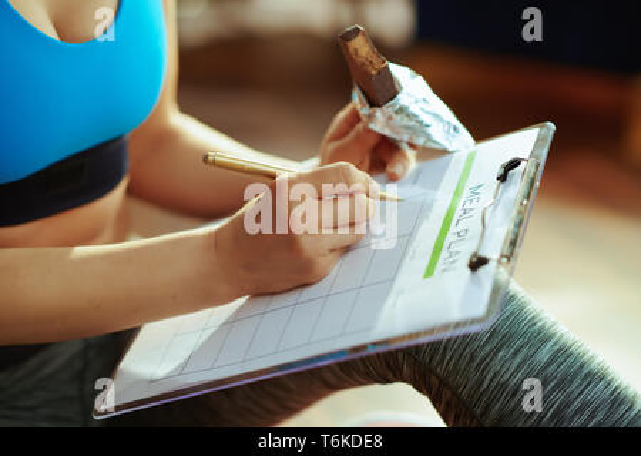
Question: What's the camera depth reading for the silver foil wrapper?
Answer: around 76.9 cm

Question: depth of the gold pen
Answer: around 70.5 cm

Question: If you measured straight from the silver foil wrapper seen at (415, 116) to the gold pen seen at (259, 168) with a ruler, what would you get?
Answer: around 13.6 cm

